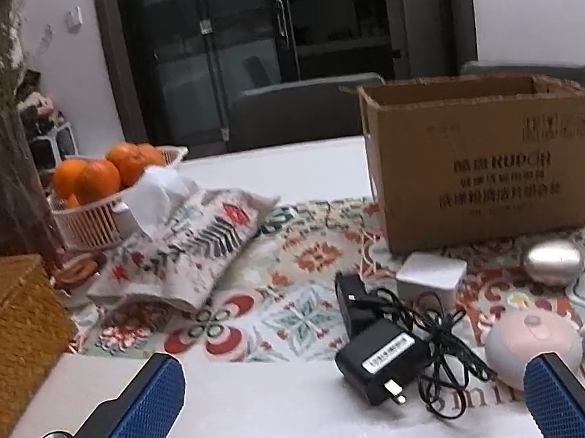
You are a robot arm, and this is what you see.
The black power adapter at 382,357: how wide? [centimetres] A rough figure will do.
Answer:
The black power adapter at 382,357 measures 5 cm across.
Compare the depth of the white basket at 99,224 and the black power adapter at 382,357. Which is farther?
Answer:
Of the white basket at 99,224 and the black power adapter at 382,357, the more distant from the viewpoint is the white basket.
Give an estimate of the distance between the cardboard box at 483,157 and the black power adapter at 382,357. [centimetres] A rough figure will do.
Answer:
A string stretched from the cardboard box at 483,157 to the black power adapter at 382,357 would measure 21 cm.
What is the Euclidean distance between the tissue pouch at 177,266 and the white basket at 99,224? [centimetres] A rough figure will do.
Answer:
The vector from the tissue pouch at 177,266 to the white basket at 99,224 has a length of 24 cm.
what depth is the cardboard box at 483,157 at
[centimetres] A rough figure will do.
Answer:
The scene depth at the cardboard box at 483,157 is 36 cm.
